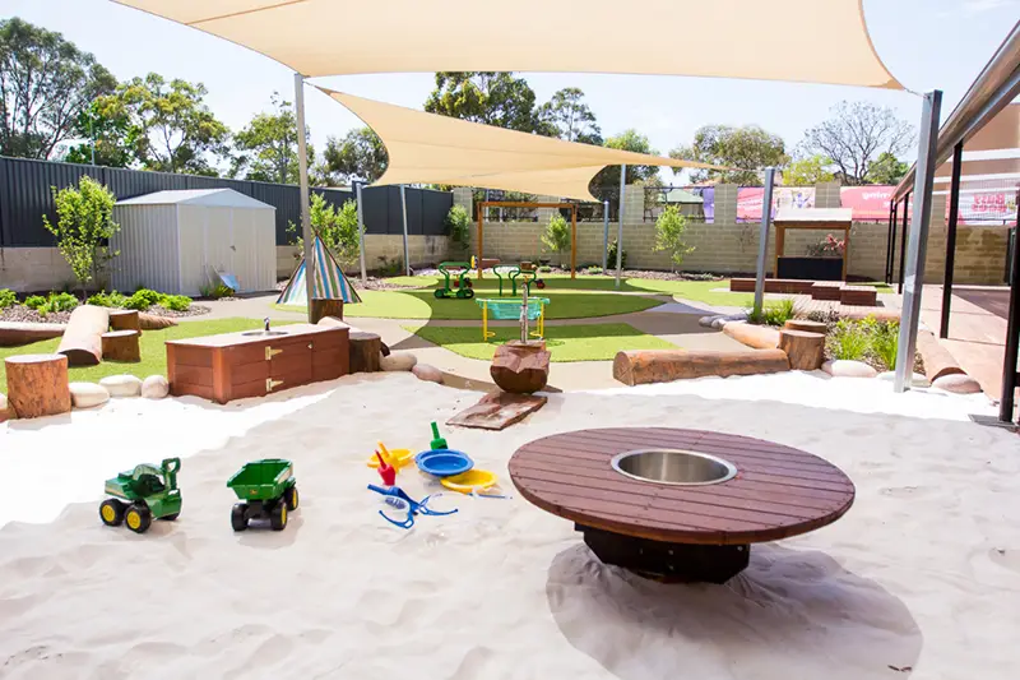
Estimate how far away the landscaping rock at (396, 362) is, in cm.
648.8
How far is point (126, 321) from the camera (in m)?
7.680
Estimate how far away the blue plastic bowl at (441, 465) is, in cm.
377.7
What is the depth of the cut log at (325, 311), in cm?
784.8
